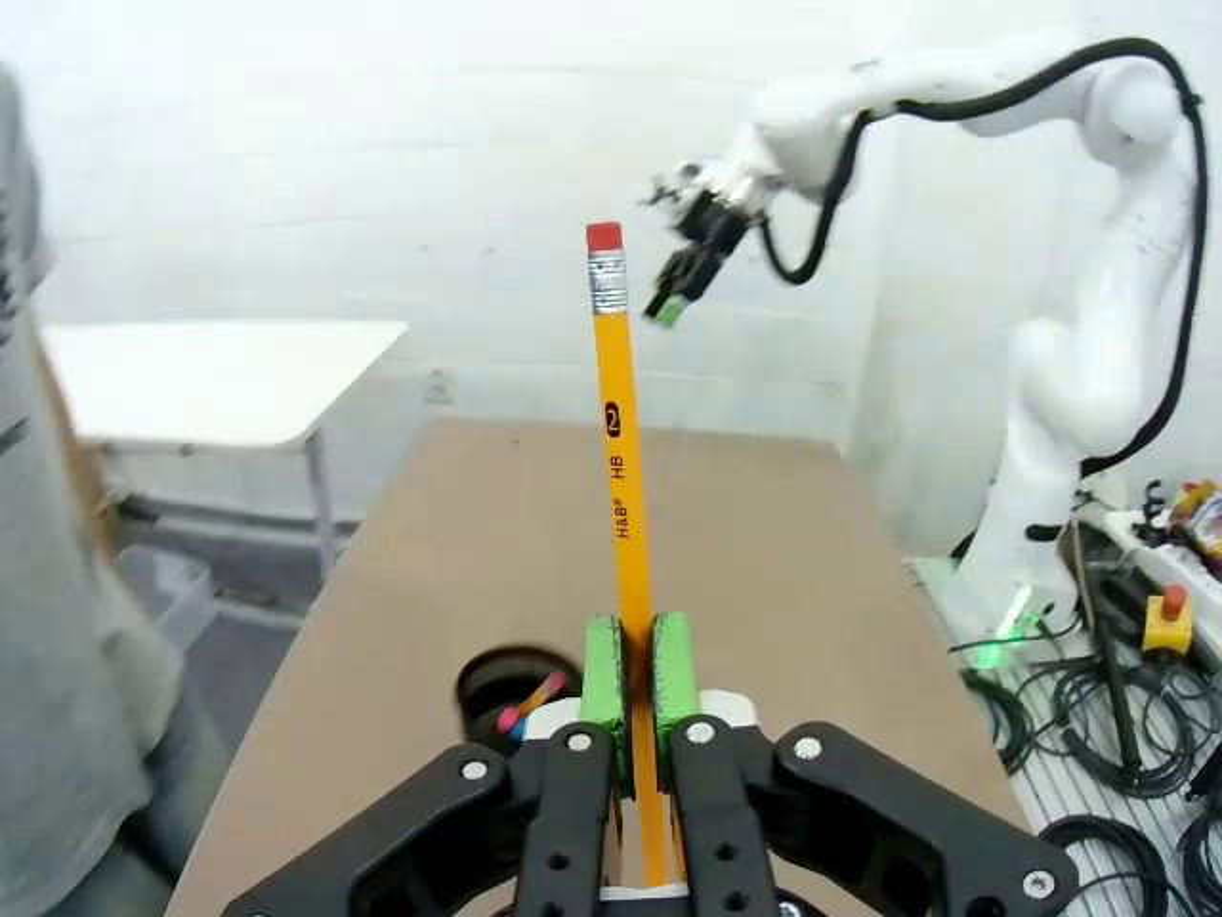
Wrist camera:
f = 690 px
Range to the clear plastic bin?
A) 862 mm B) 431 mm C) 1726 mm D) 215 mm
C

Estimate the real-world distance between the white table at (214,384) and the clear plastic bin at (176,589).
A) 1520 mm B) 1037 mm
B

